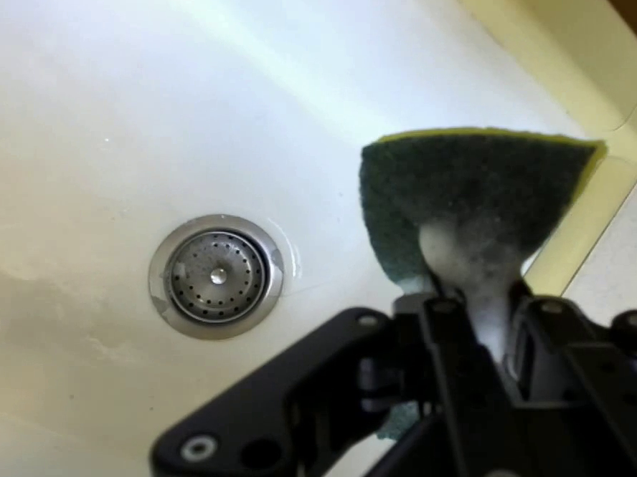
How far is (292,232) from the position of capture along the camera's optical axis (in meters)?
0.471

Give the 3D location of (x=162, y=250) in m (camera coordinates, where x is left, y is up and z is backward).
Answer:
(0.127, -0.010, -0.449)

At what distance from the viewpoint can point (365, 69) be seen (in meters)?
0.448

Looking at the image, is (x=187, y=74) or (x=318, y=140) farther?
(x=318, y=140)

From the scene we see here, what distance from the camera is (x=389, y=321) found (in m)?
0.127

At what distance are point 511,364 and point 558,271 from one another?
0.236 metres

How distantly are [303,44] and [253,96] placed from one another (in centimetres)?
6.0

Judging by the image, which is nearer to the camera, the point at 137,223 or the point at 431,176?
the point at 431,176

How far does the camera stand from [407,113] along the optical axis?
1.498 ft

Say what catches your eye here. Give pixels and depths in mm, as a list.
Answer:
- drain (218, 276): 468 mm
- sponge (481, 170): 143 mm

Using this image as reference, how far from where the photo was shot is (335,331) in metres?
0.118

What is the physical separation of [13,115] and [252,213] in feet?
0.602

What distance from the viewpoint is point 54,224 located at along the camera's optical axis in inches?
16.55

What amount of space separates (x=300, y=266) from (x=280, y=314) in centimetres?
4.8

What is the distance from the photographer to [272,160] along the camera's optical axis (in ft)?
1.480

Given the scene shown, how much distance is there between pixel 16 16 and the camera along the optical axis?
0.384 metres

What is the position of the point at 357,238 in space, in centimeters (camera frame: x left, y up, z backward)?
(-3.7, 0.0, -48.5)

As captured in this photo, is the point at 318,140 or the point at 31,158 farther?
the point at 318,140
